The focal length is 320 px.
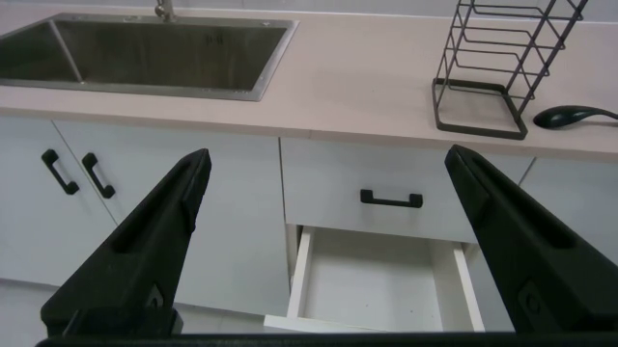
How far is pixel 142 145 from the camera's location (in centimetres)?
50.8

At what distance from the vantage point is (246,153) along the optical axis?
49.3cm

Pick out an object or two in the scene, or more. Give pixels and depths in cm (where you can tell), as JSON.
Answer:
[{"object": "dark wire rack", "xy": [498, 58]}, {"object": "black spoon", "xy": [575, 116], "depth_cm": 44.1}, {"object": "pulled-out white drawer", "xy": [386, 279], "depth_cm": 70.3}]

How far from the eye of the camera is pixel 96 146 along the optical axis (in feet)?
1.728

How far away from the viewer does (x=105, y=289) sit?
0.068 meters

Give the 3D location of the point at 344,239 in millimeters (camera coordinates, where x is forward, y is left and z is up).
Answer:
(768, -85, -145)

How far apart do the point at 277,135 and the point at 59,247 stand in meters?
0.681

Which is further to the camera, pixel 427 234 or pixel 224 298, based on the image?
pixel 224 298

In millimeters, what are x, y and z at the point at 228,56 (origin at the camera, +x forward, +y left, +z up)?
(823, 211, 323)

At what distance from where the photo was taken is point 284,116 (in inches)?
18.05

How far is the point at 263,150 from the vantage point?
0.486 meters

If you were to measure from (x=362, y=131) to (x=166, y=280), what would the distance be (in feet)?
1.229

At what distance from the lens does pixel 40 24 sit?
0.809 metres

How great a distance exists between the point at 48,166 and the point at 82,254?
0.327m

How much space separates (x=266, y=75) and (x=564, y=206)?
53.4 centimetres

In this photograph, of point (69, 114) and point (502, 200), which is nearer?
point (502, 200)

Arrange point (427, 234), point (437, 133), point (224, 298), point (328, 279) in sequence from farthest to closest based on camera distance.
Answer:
point (224, 298)
point (328, 279)
point (427, 234)
point (437, 133)

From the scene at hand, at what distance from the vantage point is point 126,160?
1.763 feet
